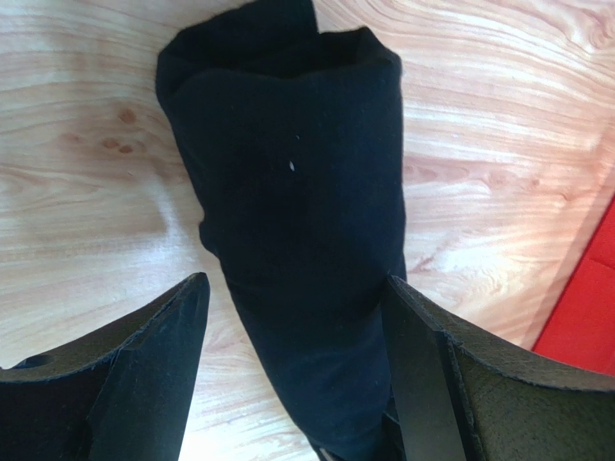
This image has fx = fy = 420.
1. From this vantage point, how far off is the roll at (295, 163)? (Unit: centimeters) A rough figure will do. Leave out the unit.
12
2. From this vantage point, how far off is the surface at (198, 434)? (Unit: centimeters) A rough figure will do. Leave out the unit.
22
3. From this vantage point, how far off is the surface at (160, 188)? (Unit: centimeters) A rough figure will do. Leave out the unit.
15
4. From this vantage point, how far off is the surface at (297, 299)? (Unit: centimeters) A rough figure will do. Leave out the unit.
14
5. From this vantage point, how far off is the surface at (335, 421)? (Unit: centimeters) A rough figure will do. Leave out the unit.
18
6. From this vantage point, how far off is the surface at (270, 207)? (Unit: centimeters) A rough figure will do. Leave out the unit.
13
